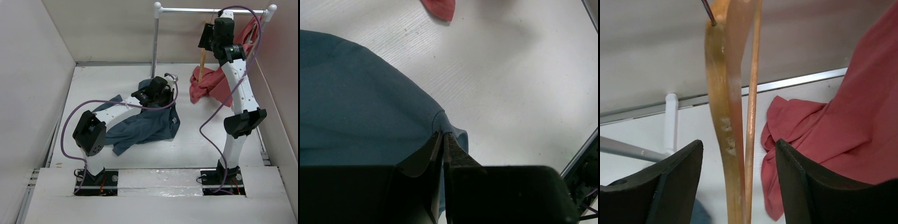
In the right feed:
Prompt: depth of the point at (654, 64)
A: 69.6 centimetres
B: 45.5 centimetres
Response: B: 45.5 centimetres

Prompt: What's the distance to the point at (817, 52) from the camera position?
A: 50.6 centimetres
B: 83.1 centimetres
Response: A: 50.6 centimetres

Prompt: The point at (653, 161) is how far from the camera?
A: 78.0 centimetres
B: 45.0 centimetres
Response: B: 45.0 centimetres

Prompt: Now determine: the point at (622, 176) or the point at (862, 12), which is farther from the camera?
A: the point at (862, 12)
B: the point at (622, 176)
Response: B: the point at (622, 176)

